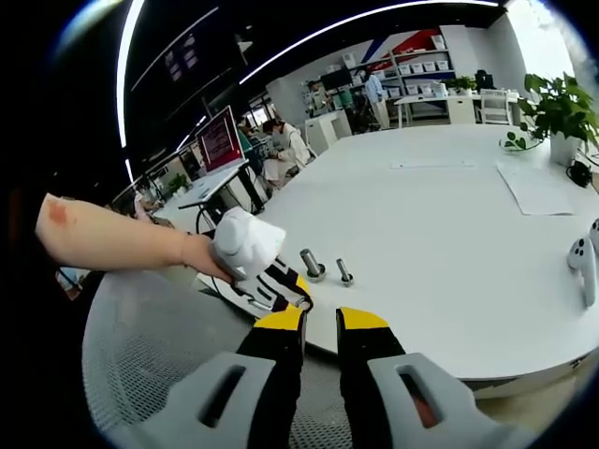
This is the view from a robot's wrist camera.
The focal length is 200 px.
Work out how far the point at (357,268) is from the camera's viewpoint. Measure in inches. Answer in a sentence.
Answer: Along the camera's viewing axis, the point at (357,268) is 13.6in out.
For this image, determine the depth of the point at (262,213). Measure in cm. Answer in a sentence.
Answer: The distance between the lens and the point at (262,213) is 70.8cm.
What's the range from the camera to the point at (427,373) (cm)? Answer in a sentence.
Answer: The distance between the lens and the point at (427,373) is 4.3cm.
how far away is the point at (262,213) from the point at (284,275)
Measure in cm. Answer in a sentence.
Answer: The Euclidean distance from the point at (284,275) to the point at (262,213) measures 44.5cm.
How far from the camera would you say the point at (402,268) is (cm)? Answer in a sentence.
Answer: In this image, the depth of the point at (402,268) is roughly 30.5cm.
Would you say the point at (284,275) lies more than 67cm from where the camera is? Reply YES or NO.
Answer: NO
